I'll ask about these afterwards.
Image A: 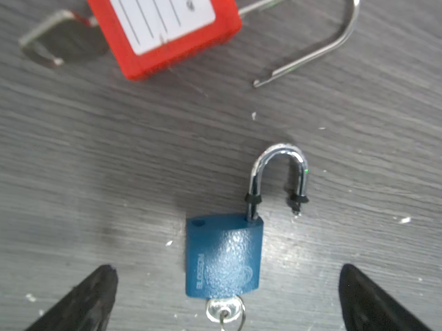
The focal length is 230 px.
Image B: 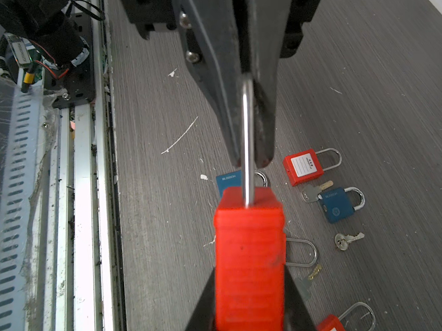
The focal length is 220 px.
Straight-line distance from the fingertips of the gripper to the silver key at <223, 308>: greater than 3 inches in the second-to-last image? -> no
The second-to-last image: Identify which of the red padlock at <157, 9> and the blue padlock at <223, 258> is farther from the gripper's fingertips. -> the red padlock
